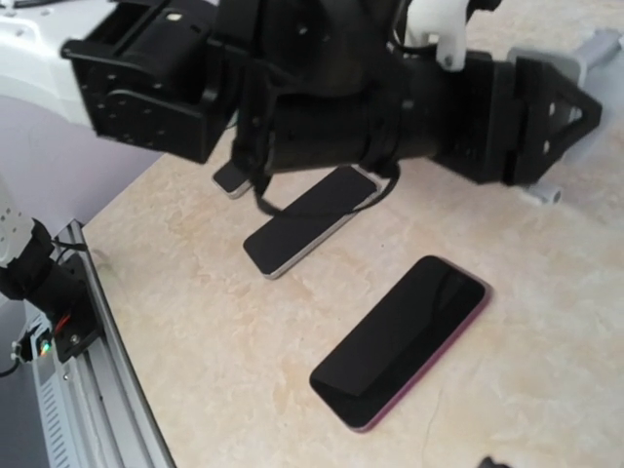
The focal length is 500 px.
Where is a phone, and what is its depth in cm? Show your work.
Location: (386, 353)
Edges: (332, 410), (464, 271)
Apparent size = sqrt((464 - 332)^2 + (410 - 271)^2) = 192 px
Real size: about 14.7 cm
Depth = focal length * real size / apparent size = 500 * 14.7 / 192 = 38.3 cm
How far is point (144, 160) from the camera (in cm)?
82.0
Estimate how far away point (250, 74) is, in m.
0.207
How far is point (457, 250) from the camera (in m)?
0.406
